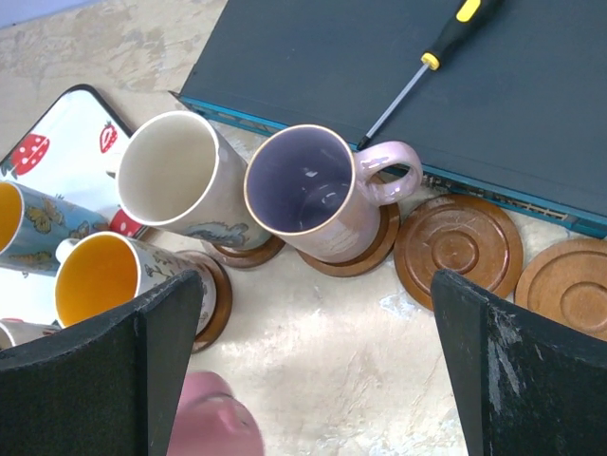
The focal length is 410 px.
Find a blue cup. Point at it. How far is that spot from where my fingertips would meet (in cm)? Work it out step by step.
Where the fingertips would meet: at (316, 277), depth ≈ 15.0 cm
Blue cup: at (18, 222), depth ≈ 41.9 cm
Ahead = object depth − fingertip depth = 41.9 − 15.0 = 26.9 cm
Right of the fingertips ≈ -30.9 cm
Down from the fingertips ≈ -2.8 cm
Distance = √(ahead² + right² + down²) = √(26.9² + (-30.9)² + (-2.8)²) = 41.1 cm
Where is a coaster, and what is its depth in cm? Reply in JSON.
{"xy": [590, 285], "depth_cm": 32.9}
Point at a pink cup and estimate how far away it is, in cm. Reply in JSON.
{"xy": [314, 199], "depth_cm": 39.7}
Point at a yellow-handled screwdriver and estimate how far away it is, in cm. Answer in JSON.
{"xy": [476, 19], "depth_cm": 35.5}
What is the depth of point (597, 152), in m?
0.317
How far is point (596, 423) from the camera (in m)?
0.062
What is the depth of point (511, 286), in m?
0.343
